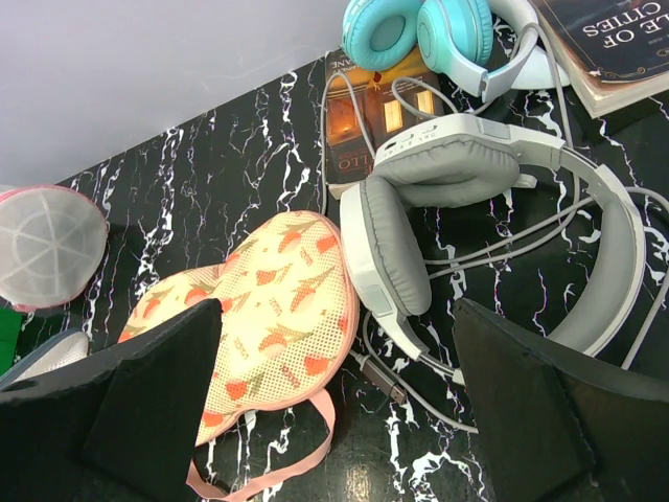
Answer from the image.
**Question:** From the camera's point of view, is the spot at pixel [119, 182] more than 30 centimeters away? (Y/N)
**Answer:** Y

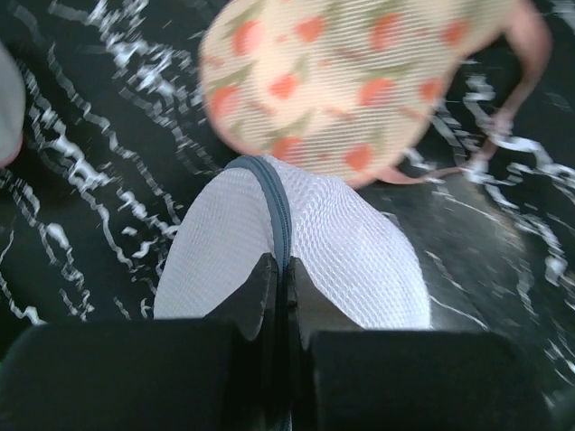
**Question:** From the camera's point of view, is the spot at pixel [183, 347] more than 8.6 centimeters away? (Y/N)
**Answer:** N

